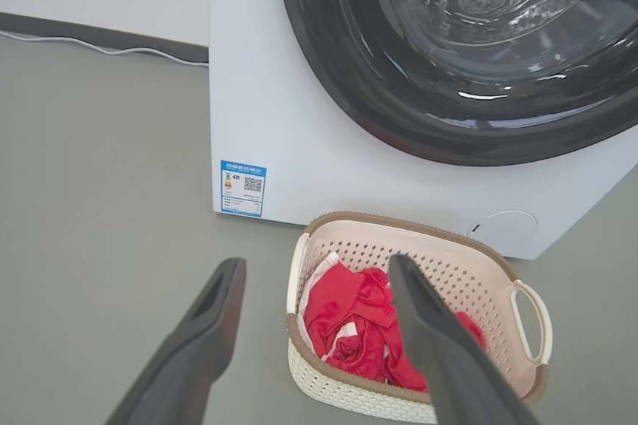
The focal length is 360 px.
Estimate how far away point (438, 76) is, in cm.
40.6
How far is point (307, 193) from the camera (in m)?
0.547
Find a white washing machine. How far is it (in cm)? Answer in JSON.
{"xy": [446, 92], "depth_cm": 41.0}
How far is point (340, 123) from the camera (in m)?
0.462
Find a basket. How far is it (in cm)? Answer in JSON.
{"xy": [473, 278], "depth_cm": 50.8}
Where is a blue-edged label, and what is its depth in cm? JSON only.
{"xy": [239, 177], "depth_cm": 53.1}
